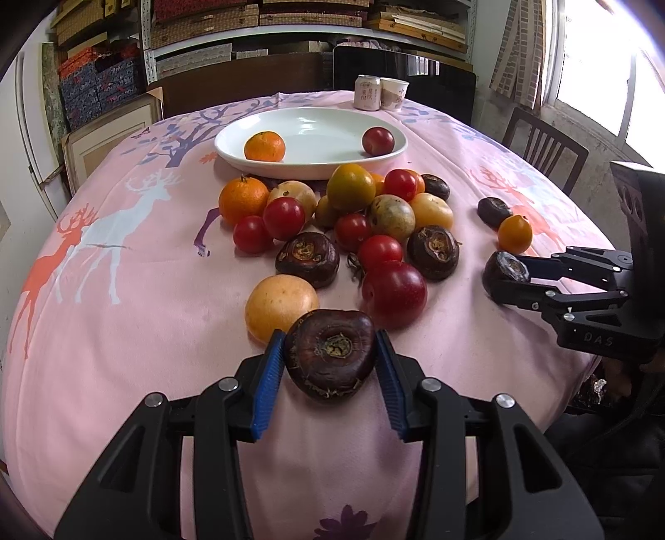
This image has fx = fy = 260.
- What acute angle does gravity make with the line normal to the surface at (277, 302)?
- ~8°.
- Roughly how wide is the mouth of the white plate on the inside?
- ~24.8 centimetres.
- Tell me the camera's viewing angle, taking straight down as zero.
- ~42°.
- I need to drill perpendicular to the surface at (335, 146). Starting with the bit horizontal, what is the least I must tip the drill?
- ~86°.
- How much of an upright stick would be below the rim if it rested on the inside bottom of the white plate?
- ~3.0 centimetres.
